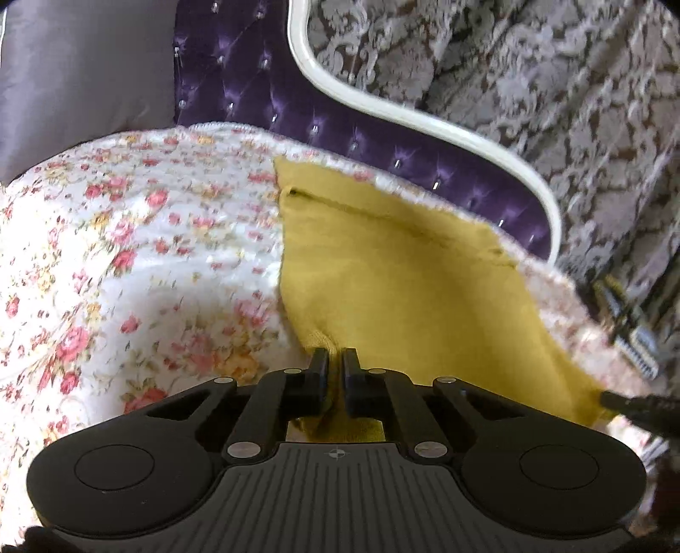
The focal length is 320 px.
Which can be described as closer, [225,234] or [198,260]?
[198,260]

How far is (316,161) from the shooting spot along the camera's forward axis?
0.539m

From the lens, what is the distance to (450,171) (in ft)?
2.001

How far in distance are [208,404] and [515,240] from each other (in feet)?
2.451

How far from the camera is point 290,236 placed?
0.299 metres

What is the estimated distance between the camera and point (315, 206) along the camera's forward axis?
375mm

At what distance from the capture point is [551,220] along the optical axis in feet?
2.120

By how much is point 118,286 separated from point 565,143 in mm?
842

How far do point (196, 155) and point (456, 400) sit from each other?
441 mm

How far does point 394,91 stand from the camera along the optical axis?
58.8 centimetres

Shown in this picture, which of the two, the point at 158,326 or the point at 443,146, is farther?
the point at 443,146

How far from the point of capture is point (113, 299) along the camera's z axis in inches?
6.51

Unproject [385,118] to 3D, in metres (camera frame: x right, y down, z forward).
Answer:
(0.105, -0.348, 0.598)

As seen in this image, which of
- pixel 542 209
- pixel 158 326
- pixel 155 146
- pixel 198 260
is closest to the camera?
pixel 158 326

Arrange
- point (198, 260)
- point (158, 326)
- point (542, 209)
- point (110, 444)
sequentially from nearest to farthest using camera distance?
1. point (110, 444)
2. point (158, 326)
3. point (198, 260)
4. point (542, 209)

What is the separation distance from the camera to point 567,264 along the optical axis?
2.326ft

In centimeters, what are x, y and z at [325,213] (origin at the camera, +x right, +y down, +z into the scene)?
(-1.2, -8.2, 36.9)

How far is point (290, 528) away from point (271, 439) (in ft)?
0.086

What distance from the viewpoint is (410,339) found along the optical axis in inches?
9.41

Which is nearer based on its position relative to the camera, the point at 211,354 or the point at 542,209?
the point at 211,354

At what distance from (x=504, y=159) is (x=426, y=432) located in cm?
71.8

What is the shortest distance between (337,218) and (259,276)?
0.164 m

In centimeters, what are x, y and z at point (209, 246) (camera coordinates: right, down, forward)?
(-10.1, -3.0, 23.9)
